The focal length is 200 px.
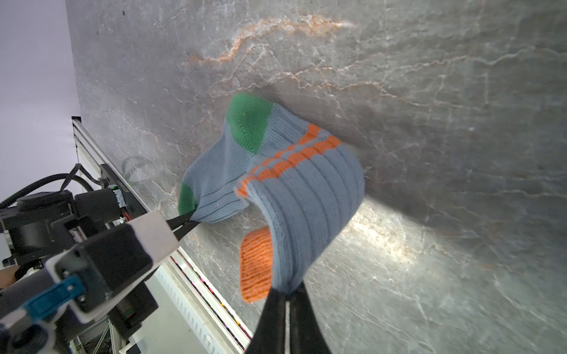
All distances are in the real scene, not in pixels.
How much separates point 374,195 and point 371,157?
2.3 centimetres

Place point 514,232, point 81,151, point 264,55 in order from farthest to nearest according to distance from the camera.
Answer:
point 81,151
point 264,55
point 514,232

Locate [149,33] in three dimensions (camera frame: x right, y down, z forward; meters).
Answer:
(-0.160, -0.152, 0.234)

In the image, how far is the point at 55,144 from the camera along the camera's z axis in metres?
0.54

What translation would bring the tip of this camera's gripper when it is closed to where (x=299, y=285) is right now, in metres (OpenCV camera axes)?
(0.006, -0.005, -0.010)

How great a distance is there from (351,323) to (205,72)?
239 mm

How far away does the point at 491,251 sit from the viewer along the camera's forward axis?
0.327 ft

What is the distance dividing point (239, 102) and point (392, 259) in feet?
0.51

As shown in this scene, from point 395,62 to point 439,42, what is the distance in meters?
0.02

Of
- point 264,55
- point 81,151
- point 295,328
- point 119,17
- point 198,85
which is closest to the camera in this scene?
point 295,328

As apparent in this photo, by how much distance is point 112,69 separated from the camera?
0.31 m

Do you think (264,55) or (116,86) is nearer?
(264,55)

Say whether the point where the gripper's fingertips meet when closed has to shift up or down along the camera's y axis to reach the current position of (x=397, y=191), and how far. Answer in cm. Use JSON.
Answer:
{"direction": "up", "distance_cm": 4.0}

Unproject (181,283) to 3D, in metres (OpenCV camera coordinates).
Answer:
(-0.167, 0.168, 0.320)

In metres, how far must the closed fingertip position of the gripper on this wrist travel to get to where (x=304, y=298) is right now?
0.02

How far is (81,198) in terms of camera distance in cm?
34.4

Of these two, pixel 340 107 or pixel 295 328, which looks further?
pixel 340 107

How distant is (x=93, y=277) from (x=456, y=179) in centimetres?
24.1

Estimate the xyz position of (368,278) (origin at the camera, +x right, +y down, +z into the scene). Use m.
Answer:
(0.059, 0.070, 0.139)

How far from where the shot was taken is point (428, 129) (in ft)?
0.34

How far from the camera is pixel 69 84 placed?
47.2 centimetres

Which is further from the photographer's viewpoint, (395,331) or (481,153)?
(395,331)

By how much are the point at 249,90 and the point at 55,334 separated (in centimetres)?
21.7

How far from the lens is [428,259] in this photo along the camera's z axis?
0.12 meters

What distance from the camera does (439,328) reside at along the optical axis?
12.0 centimetres

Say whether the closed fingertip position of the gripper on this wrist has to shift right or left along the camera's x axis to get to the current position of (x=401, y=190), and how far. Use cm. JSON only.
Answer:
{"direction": "right", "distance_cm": 6.8}

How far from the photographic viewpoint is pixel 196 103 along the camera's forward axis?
20.9 centimetres
